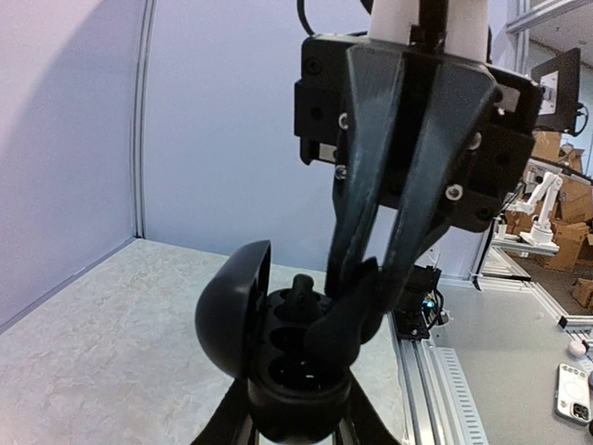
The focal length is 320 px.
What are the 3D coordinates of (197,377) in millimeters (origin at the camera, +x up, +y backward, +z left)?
(-242, -424, 146)

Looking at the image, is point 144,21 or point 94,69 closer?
point 94,69

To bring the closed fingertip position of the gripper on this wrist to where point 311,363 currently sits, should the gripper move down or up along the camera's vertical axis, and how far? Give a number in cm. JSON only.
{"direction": "up", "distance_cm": 2.1}

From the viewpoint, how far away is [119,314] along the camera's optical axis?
0.531 meters

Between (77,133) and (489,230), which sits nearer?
(77,133)

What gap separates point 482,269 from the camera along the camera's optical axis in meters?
0.795

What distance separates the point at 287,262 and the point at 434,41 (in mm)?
812

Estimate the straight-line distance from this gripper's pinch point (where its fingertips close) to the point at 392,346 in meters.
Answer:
0.519

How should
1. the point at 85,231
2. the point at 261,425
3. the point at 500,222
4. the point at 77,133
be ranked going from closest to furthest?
the point at 261,425 → the point at 77,133 → the point at 85,231 → the point at 500,222

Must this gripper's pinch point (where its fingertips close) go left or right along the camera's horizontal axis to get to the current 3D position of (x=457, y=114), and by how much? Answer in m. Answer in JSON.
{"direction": "right", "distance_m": 0.044}

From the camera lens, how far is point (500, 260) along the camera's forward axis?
3.210ft

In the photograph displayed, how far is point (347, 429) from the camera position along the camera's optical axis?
67mm

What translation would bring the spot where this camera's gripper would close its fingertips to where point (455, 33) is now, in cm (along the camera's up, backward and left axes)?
(12.6, -0.7, -6.4)

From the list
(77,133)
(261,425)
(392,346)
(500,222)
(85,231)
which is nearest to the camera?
(261,425)

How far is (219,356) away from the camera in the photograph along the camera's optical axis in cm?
6.1

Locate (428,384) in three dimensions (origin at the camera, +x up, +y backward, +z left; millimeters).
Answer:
(-275, -443, -224)

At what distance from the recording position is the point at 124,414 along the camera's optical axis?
1.077 feet

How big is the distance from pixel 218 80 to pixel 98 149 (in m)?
0.362

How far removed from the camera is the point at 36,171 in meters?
0.496

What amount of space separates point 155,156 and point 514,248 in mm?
1399

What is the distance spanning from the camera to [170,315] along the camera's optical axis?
1.840 ft

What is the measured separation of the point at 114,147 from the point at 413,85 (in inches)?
33.78

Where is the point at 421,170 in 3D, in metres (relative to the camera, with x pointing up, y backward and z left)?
(0.011, -0.068, -0.029)

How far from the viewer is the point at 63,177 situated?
57.9 centimetres

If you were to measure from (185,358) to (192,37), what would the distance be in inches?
30.86

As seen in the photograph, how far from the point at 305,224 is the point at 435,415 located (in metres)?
0.575

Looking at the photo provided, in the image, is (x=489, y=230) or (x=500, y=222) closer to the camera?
(x=489, y=230)
